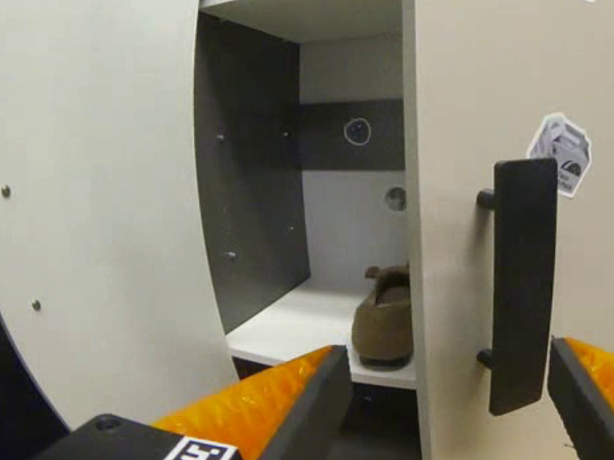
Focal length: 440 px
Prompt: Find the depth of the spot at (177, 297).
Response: About 45.3 cm from the camera.

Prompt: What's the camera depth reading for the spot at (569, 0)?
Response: Looks like 18.5 cm.

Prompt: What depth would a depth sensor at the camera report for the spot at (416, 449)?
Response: 51.6 cm, roughly.

